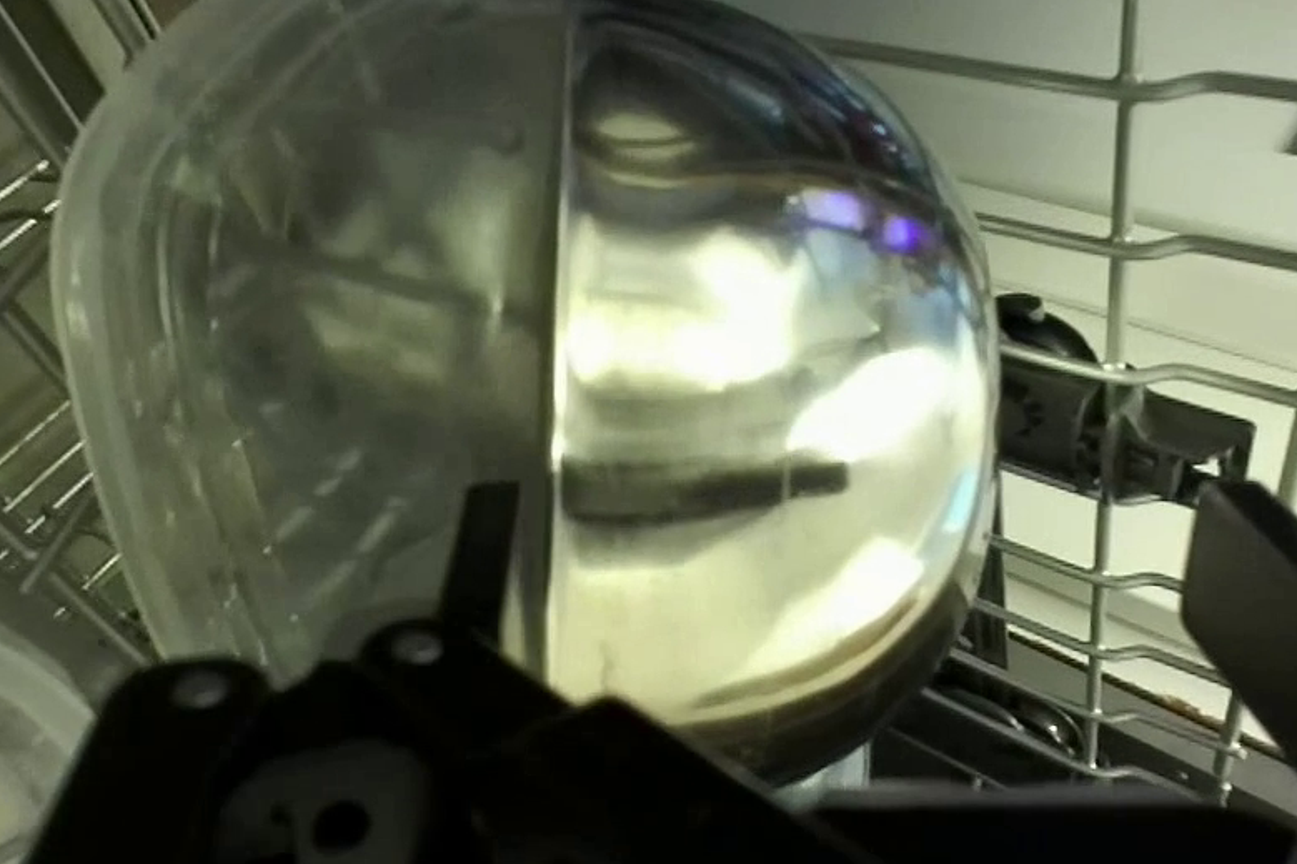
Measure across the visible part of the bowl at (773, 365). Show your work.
True size ~ 15.4 cm
Opposite edges: (54, 223), (995, 422)
Size in pixels = sqrt((995 - 54)**2 + (422 - 223)**2) = 962 px
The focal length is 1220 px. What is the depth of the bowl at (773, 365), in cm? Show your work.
Depth = focal length * true size / size in pixels = 1220 * 15.4 / 962 = 19.5 cm
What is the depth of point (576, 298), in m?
0.168
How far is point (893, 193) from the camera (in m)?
0.203
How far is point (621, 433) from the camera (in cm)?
17.3
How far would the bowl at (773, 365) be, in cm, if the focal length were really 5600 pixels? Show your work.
Depth = focal length * true size / size in pixels = 5600 * 15.4 / 962 = 89.6 cm
